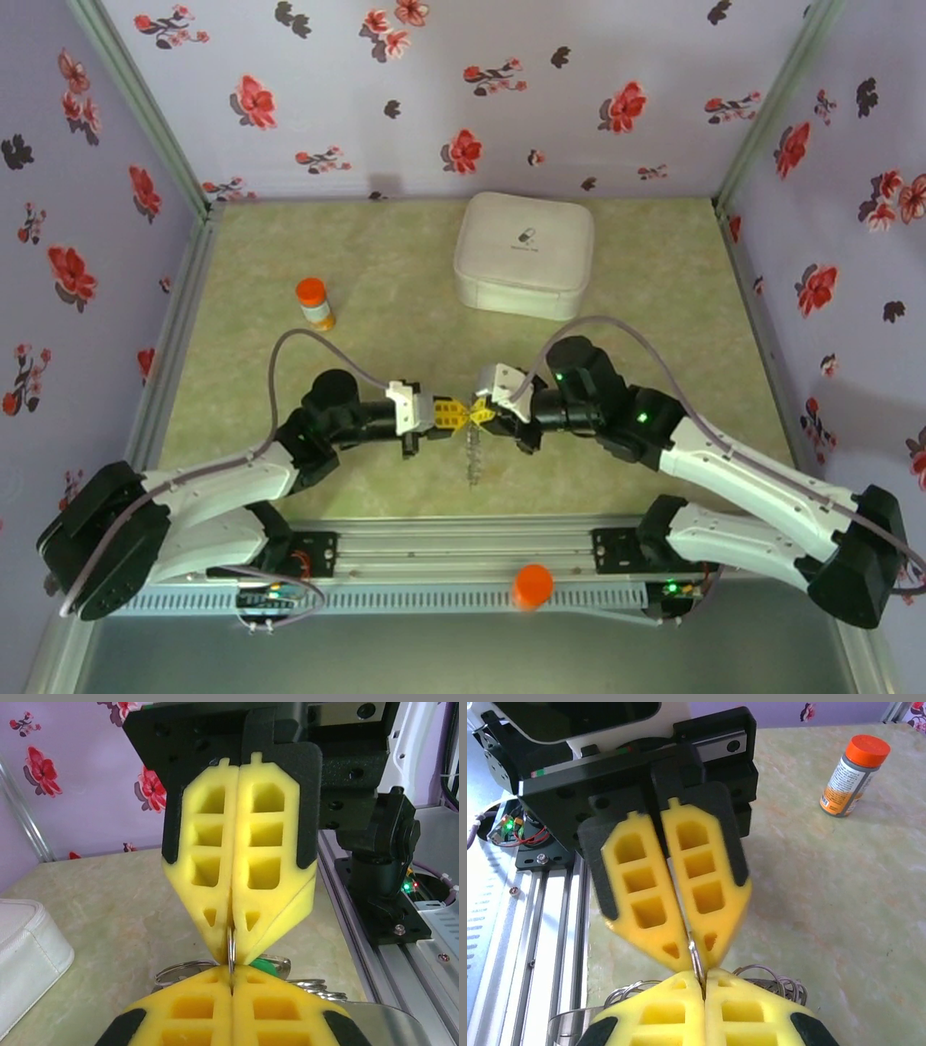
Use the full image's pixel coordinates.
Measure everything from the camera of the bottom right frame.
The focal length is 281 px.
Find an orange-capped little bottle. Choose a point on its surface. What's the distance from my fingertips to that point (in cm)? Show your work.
Where the fingertips would meet: pixel (703, 983), depth ≈ 9.3 cm
Orange-capped little bottle: pixel (848, 773), depth ≈ 38.6 cm
Forward = object depth − fingertip depth = 38.6 − 9.3 = 29.3 cm
Right of the fingertips ≈ 20.8 cm
Down from the fingertips ≈ -17.7 cm
Total distance = √(forward² + right² + down²) = √(29.3² + 20.8² + (-17.7)²) = 40.1 cm
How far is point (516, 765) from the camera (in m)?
0.285
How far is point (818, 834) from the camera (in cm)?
41.8
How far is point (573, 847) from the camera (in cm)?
13.7
